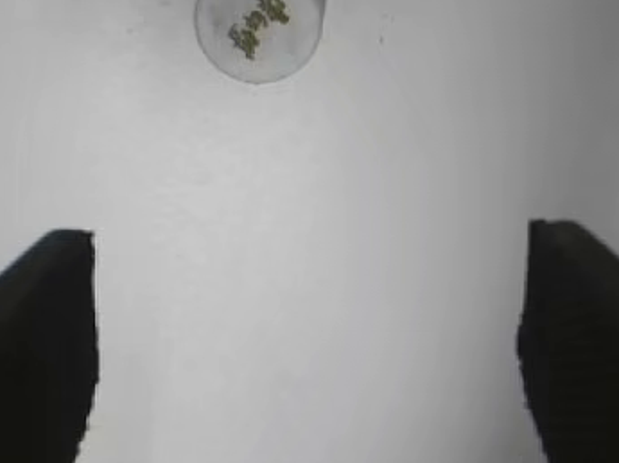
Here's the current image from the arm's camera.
- Quick one: depth of the cap at column 261, row 18?
1: 7.6 in
2: 15.4 in
3: 62.6 in
4: 31.0 in
- 1
- Hey, is the hand aimed at the cap at column 261, row 18 to within about 1 in?
1: Yes
2: No
- 1
